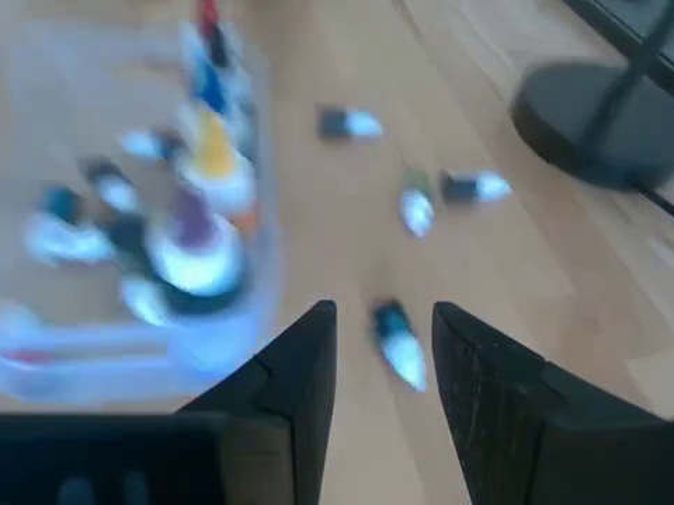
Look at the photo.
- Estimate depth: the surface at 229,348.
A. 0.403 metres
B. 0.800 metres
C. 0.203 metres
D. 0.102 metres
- C.
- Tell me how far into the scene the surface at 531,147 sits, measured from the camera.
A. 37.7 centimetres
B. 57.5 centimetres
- A.
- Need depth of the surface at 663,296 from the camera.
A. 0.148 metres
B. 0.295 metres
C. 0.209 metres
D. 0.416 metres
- B.
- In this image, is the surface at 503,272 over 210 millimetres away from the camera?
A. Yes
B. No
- A.
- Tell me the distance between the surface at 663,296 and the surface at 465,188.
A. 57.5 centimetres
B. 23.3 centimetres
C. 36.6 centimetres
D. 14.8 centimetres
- D.
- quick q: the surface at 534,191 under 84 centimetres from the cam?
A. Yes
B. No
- A.
